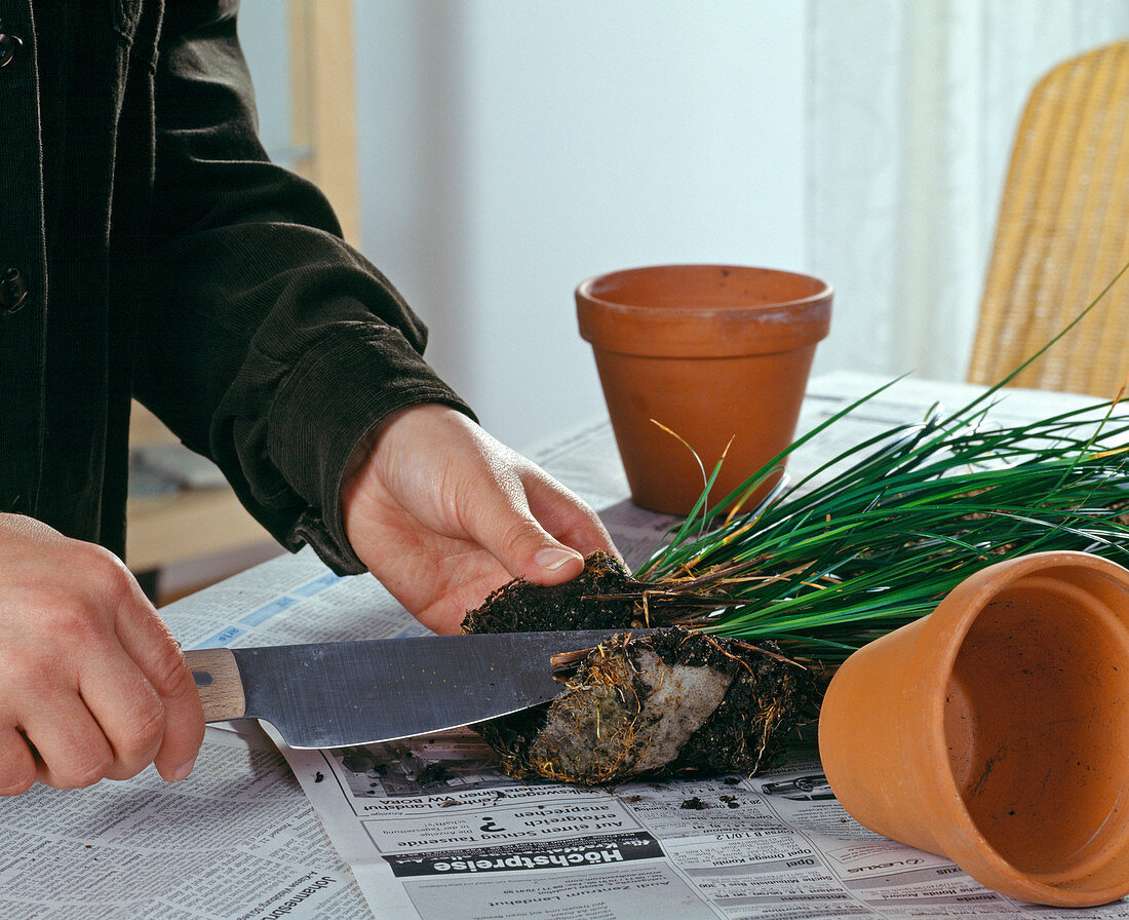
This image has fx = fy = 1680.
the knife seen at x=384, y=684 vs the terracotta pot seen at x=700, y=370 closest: knife
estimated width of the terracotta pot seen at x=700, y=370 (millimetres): 143
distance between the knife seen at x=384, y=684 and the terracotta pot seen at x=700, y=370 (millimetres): 335
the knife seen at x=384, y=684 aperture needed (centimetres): 4
